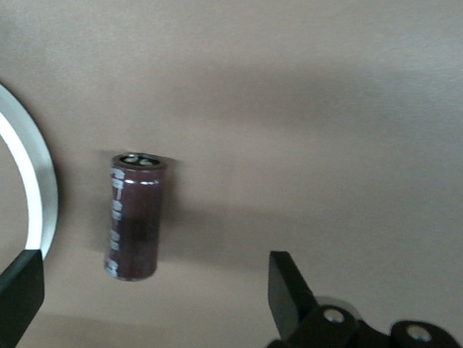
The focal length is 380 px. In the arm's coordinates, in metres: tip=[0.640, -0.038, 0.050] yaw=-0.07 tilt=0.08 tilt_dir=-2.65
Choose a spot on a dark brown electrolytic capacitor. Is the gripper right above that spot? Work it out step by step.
Dark brown electrolytic capacitor: at (138, 174)
Spot straight below the gripper: (168, 222)
Gap right in the picture ≈ -0.011 m
Gap up in the picture ≈ 0.035 m
Picture right, in the arm's axes = (cos(yaw), sin(yaw)) = (cos(-0.07), sin(-0.07)) = (0.998, -0.070)
Picture up, in the arm's axes = (-sin(yaw), cos(yaw)) = (0.070, 0.998)
Move = gap right × picture right + gap up × picture up = -0.011 × (0.998, -0.070) + 0.035 × (0.070, 0.998) = (-0.009, 0.036) m
New position = tip + move = (0.640, -0.038) + (-0.009, 0.036) = (0.631, -0.002) m
Distance to move = √((-0.009)² + 0.036²) = 0.037 m
Lined up (within 0.02 m)? 0.037 ≥ 0.02, so no
